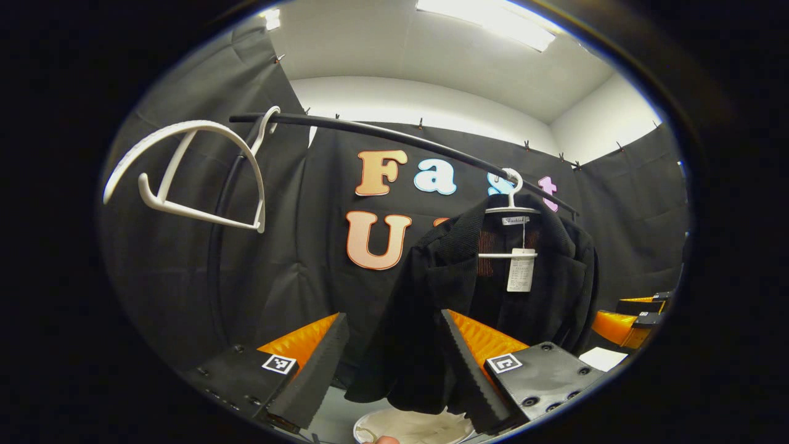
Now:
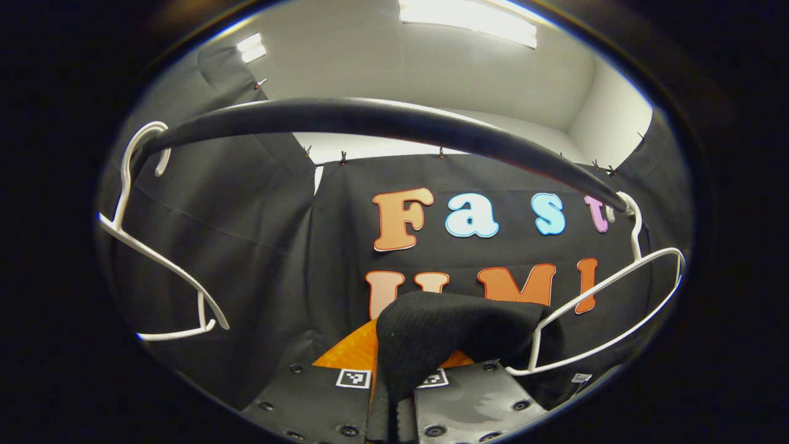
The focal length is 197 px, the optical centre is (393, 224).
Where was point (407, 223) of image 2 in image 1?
[383, 176]
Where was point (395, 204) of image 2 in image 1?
[376, 160]
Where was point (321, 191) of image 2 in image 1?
[314, 144]
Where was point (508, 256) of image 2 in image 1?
[460, 211]
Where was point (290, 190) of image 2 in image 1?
[290, 142]
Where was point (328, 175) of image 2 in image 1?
[321, 132]
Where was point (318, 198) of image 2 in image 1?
[311, 150]
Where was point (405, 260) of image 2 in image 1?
[378, 204]
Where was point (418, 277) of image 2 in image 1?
[387, 218]
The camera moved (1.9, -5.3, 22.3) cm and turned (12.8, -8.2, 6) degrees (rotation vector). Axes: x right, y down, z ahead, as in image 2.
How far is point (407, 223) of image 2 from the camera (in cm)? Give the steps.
Match in image 1: (383, 176)
Lens distortion: small
Corrected for the turn = (383, 176) rotated by (-12.8, 8.2, -6) degrees = (409, 221)
Parallax in x = 409 - 407 = 2 px, too small to triangulate
Depth by eye ≈ 83.9 cm
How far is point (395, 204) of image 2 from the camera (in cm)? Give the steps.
Match in image 1: (376, 160)
Lens distortion: too large to triangulate
Depth by eye ≈ 87.8 cm
